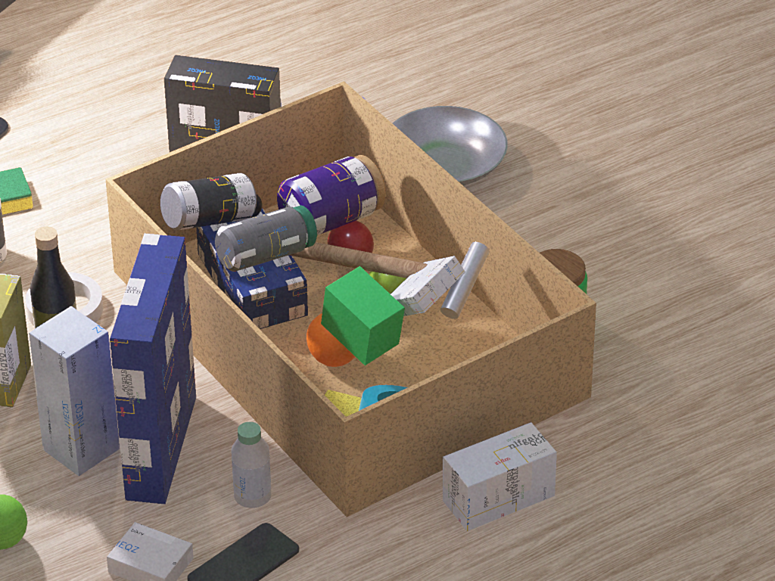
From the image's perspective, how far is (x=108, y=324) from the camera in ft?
12.793

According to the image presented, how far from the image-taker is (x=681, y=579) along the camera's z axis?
3.523 meters

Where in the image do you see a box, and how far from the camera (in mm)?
(154, 368), 3472 mm

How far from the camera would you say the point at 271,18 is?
14.630 ft

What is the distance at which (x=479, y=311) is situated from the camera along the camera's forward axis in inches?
153.99

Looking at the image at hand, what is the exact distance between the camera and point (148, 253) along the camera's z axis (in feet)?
11.720

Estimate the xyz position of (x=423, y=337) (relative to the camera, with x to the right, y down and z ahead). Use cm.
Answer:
(5.0, 6.6, 387.0)

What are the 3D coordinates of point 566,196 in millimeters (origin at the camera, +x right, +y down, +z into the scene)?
(265, -139, 4110)

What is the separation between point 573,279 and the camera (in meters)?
3.808

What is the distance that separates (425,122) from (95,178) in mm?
504

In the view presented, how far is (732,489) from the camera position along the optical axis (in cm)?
364.3

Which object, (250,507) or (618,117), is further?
(618,117)

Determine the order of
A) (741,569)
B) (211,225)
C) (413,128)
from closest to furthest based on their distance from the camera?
(741,569)
(211,225)
(413,128)

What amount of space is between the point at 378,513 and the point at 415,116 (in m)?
0.807

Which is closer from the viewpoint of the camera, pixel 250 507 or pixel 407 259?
pixel 250 507

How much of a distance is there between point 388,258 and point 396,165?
0.228 meters

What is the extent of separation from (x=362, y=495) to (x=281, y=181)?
647mm

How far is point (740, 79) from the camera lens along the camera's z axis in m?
4.327
